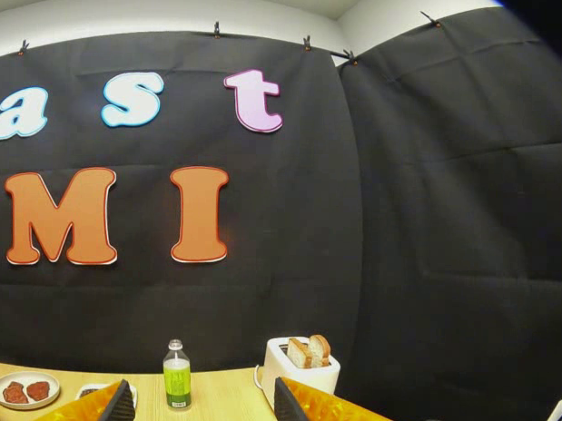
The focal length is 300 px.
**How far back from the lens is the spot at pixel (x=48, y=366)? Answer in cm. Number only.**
55.3

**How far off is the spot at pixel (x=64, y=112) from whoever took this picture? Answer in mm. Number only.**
672

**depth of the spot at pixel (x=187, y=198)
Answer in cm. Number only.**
78.1

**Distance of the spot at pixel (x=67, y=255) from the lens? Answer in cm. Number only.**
63.4

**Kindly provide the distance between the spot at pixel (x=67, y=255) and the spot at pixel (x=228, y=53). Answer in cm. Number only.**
92.9

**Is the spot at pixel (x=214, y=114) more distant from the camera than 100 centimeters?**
no

